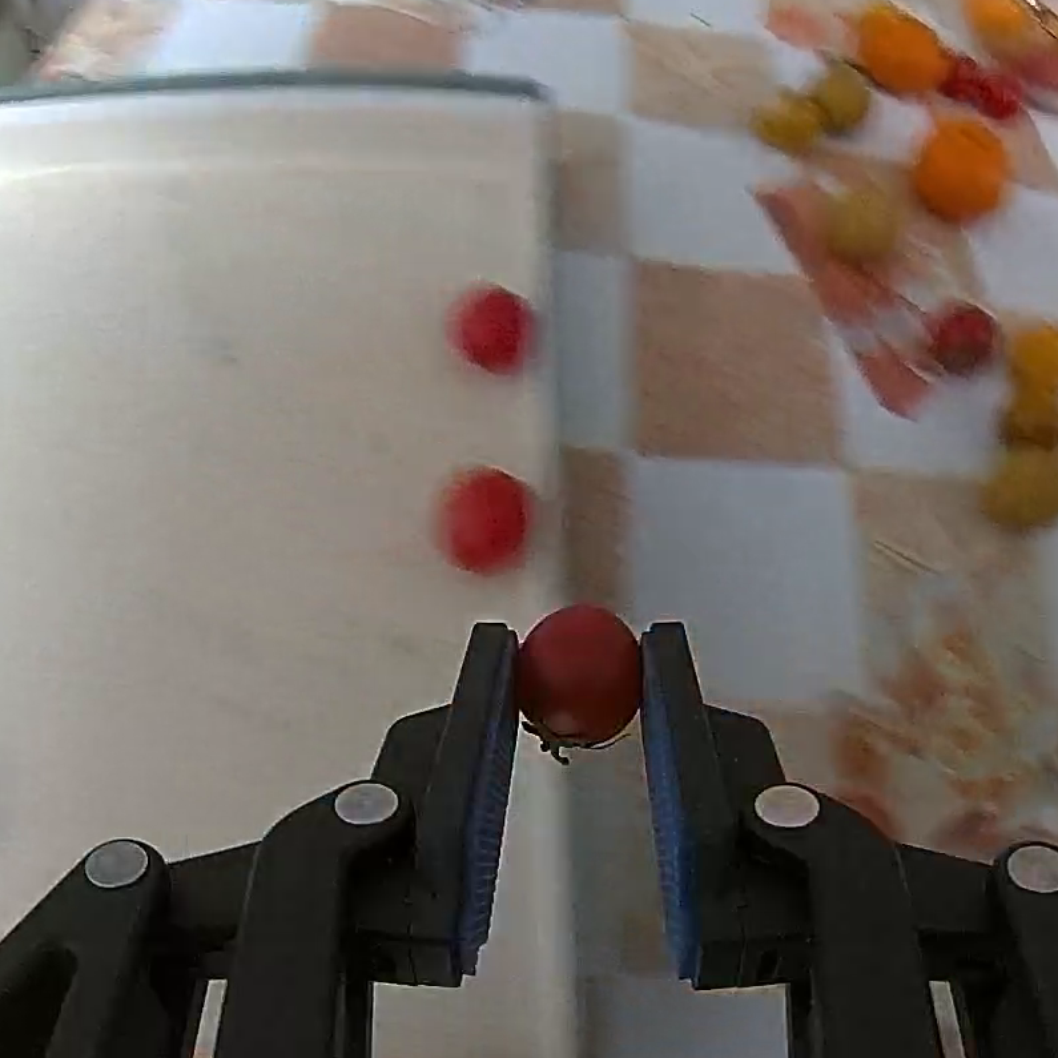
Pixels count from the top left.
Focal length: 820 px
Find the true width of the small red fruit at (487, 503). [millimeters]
20 mm

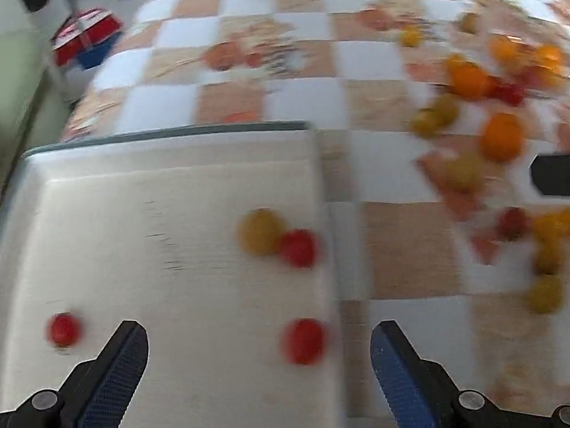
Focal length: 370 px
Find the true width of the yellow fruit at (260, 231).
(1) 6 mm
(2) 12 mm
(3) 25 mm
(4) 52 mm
3

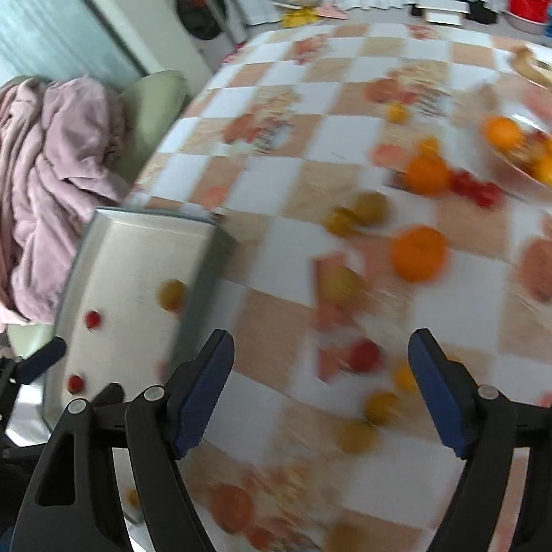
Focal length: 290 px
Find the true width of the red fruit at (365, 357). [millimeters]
21 mm

